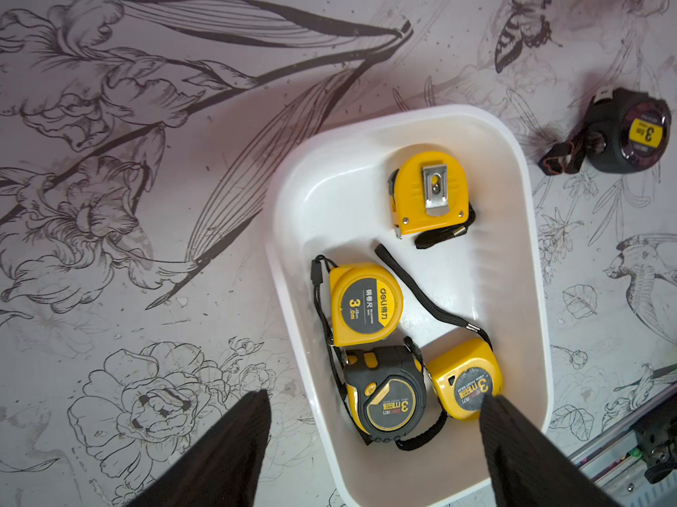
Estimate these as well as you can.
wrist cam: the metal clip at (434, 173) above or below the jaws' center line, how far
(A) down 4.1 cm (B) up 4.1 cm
B
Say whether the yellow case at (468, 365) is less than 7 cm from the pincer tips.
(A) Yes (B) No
B
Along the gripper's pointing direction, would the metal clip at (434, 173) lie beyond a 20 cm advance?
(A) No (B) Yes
A
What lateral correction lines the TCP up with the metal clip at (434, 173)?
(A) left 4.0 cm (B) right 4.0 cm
B
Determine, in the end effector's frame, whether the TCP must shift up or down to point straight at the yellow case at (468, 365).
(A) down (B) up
A
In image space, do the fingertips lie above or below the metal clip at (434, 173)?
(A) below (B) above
A
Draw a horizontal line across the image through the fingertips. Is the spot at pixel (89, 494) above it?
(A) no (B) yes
A
